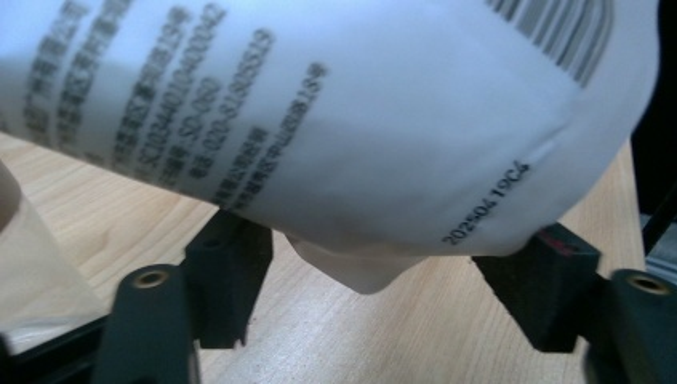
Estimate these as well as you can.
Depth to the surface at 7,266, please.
The surface at 7,266 sits about 9.2 cm away.

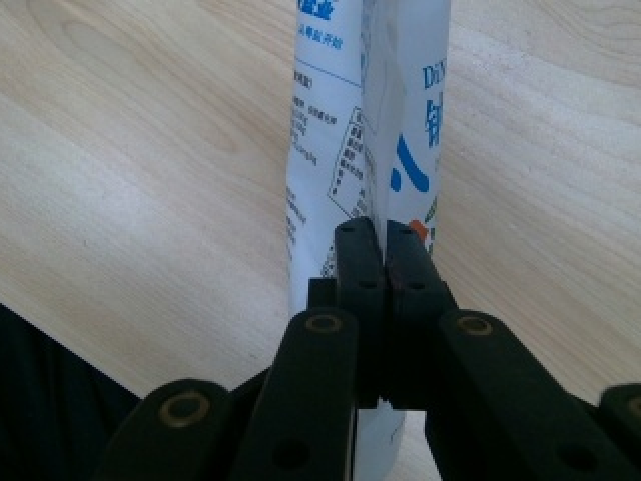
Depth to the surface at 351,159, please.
The surface at 351,159 sits about 12.9 cm away.

